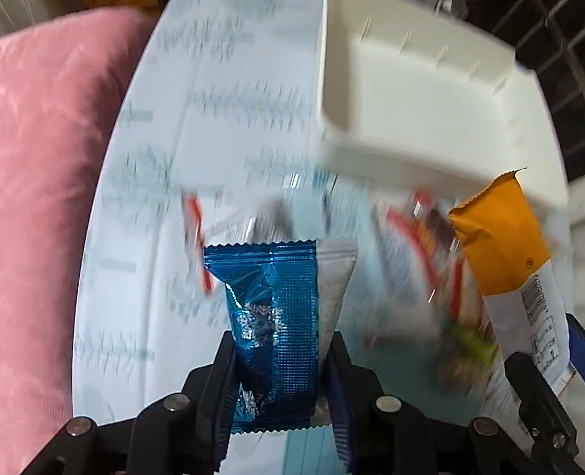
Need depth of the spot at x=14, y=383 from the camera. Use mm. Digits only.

333

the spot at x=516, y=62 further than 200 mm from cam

yes

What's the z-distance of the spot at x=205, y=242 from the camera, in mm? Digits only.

294

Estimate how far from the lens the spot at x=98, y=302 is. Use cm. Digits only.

26.8

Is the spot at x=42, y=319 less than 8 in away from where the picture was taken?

no

